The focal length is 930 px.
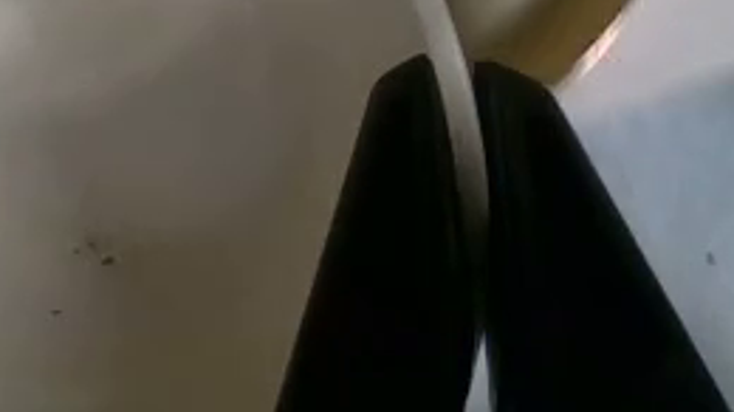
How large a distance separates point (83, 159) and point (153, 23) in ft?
0.100

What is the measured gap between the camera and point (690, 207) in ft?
1.930

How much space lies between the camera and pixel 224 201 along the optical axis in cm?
17.3

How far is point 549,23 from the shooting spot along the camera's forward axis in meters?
0.220

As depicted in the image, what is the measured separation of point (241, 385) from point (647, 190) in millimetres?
478

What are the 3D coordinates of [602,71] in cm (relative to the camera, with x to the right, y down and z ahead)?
(5.6, -3.2, 21.7)

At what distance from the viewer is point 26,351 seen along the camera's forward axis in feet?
0.583

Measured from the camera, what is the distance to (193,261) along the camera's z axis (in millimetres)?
177

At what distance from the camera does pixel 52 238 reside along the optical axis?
183 millimetres

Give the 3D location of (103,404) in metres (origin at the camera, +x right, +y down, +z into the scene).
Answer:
(-0.047, 0.035, 0.172)

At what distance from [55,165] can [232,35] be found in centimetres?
4.6

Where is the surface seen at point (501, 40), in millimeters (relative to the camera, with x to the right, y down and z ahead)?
(33, -41, 225)

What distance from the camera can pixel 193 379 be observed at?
6.66 inches

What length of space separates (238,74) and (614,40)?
95 millimetres

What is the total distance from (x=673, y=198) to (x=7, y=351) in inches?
19.31

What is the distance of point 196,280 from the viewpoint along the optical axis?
17.6 centimetres

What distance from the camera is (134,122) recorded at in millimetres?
177
